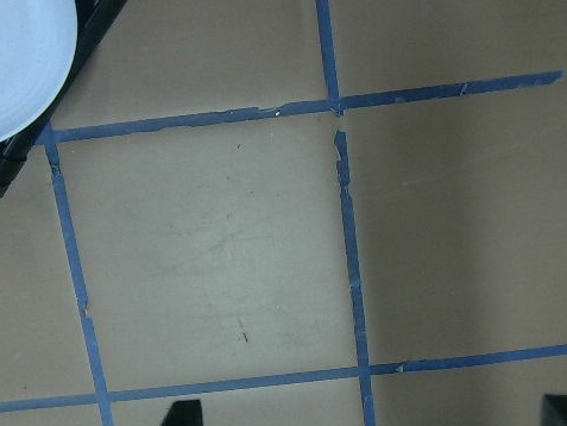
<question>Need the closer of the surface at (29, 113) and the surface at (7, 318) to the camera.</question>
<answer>the surface at (29, 113)</answer>
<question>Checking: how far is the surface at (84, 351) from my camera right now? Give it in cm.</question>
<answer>about 51.3 centimeters</answer>
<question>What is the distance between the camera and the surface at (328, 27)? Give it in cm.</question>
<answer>about 43.9 centimeters</answer>
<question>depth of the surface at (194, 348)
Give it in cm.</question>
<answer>about 50.5 centimeters</answer>
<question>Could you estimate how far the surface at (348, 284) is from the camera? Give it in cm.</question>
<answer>about 48.2 centimeters</answer>
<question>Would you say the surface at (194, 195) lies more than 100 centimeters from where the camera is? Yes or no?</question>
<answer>no</answer>
